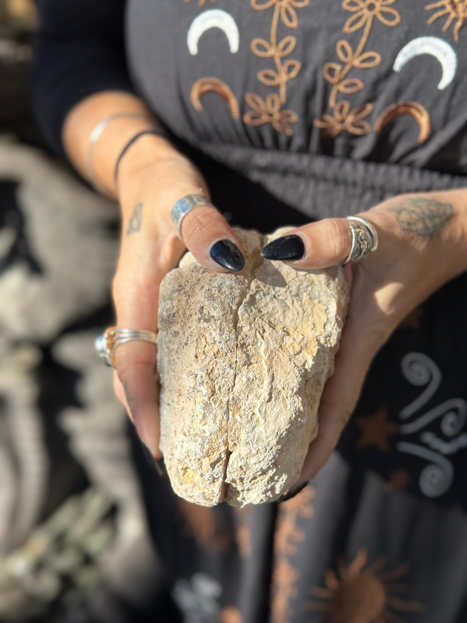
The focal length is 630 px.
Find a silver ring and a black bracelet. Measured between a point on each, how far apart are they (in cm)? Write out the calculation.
Silver ring: at (118, 340), depth ~ 32.4 cm
Black bracelet: at (129, 146), depth ~ 37.6 cm
Offset in the image plane ~ 11.3 cm
Depth offset = 37.6 - 32.4 = 5.2 cm
Total distance = sqrt(offset in the image plane**2 + depth offset**2) = sqrt(11.3**2 + 5.2**2) = 12.4 cm
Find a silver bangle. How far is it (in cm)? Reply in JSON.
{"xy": [98, 136], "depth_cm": 39.9}
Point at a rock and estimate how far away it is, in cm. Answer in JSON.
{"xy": [243, 372], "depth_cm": 29.6}
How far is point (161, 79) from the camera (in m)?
0.363
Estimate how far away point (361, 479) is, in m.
0.409
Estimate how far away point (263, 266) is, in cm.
31.7
